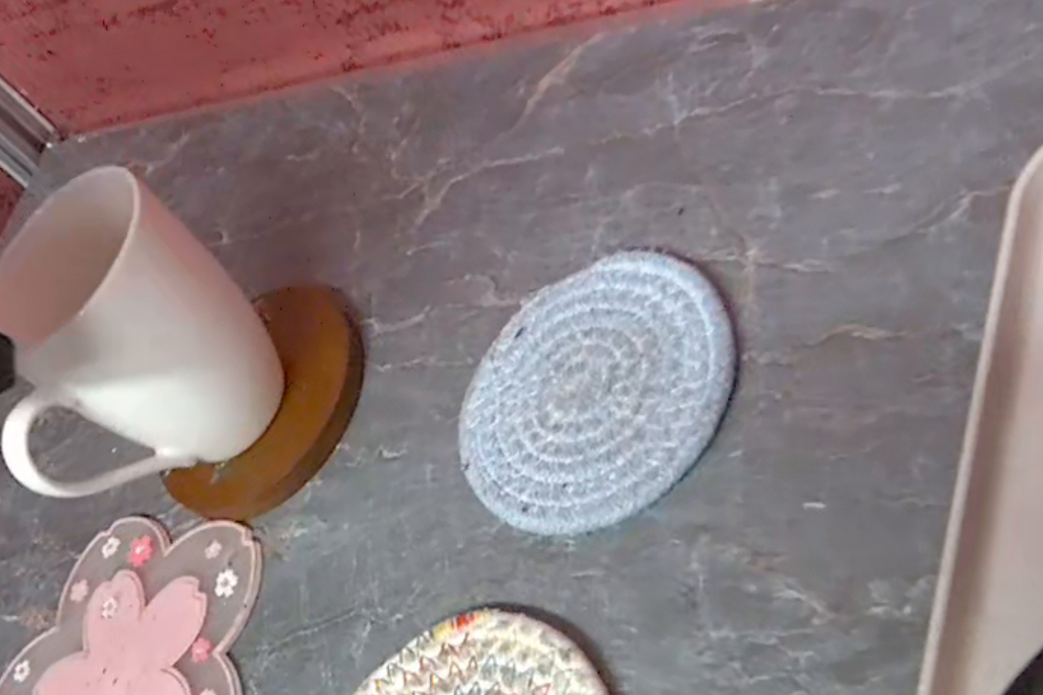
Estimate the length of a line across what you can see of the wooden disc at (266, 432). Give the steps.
Actual span: about 10.8 cm
Endpoints: (222, 520), (339, 290)
Span in the image = sqrt((339 - 222)^2 + (520 - 290)^2) = 258 px
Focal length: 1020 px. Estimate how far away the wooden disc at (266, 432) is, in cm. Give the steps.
Distance = focal length * actual span / span in the image = 1020 * 10.8 / 258 = 42.7 cm
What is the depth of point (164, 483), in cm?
48.0
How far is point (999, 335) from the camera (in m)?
0.290
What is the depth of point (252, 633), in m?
0.409
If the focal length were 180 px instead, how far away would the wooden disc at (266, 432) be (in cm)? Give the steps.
Distance = focal length * actual span / span in the image = 180 * 10.8 / 258 = 7.5 cm
